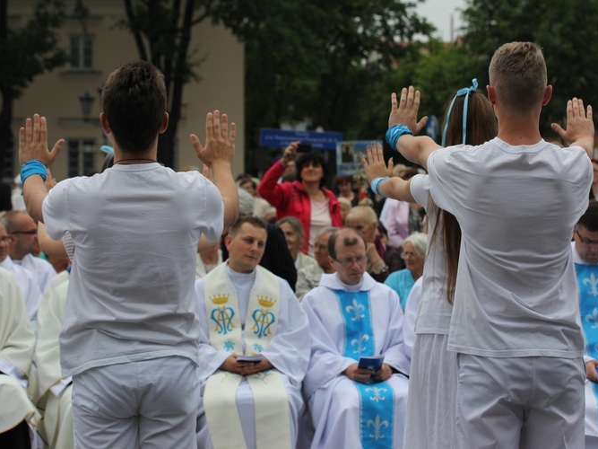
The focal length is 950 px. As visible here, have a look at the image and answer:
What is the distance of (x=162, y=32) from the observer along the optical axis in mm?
26590

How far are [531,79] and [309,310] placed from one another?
3.77m

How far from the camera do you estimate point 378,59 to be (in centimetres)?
3707

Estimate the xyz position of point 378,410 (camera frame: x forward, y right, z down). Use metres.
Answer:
(6.21, 0.52, 1.22)

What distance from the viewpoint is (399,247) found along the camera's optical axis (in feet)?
31.7

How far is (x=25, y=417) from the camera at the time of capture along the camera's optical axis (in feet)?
20.0

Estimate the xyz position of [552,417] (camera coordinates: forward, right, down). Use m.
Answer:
(3.35, 0.90, 0.68)

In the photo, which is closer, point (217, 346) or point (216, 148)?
point (216, 148)

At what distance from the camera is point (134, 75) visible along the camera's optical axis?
10.8ft

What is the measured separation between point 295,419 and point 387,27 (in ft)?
101

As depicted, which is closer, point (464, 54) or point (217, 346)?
point (217, 346)

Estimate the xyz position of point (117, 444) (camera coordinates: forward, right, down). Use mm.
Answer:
(3352, -641, 776)

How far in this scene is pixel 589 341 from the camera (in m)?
6.41

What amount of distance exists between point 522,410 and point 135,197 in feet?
5.15

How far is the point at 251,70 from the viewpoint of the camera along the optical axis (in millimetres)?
34544

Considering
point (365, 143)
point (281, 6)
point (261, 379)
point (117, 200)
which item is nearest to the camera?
point (117, 200)

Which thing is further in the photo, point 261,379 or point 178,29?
point 178,29

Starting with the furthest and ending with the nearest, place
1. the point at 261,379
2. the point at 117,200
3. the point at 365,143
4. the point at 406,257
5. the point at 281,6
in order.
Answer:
the point at 281,6 > the point at 365,143 > the point at 406,257 > the point at 261,379 > the point at 117,200

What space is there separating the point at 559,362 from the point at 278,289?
137 inches

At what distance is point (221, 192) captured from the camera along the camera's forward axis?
362cm

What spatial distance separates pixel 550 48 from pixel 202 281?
3186cm

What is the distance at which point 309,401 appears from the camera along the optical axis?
261 inches

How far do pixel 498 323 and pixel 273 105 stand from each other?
127ft
